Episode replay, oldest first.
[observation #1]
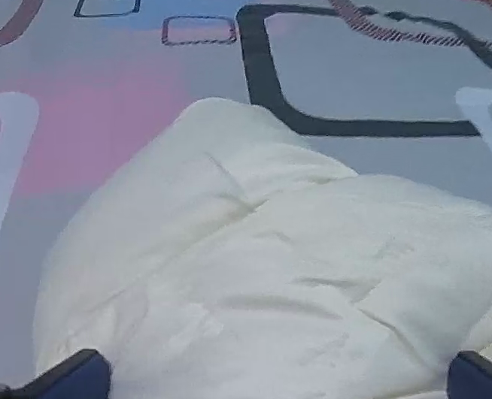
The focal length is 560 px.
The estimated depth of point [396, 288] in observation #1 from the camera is 146 mm.
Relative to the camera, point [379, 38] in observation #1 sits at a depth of 528 mm.
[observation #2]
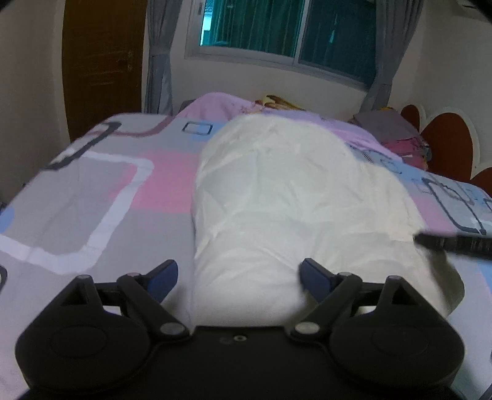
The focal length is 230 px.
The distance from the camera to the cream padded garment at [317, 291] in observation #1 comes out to 144 mm.
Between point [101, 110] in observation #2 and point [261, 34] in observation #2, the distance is 1450 mm.
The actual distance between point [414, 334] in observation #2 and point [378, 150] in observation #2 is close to 899 mm.
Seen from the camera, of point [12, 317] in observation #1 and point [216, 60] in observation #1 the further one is point [216, 60] in observation #1.
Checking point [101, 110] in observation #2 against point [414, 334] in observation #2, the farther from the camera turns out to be point [101, 110] in observation #2.
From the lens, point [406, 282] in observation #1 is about 148 mm away.
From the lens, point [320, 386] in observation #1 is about 128 mm away.
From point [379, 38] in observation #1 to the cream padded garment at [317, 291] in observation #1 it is 440 mm.
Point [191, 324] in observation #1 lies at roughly 142 mm from the camera.
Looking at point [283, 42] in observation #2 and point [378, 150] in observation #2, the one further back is point [283, 42] in observation #2.
